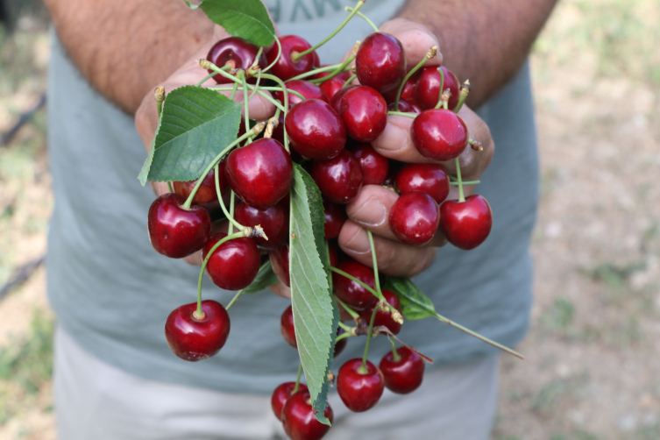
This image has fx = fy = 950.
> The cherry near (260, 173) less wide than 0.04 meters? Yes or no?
yes
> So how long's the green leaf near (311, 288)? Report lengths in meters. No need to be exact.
0.10
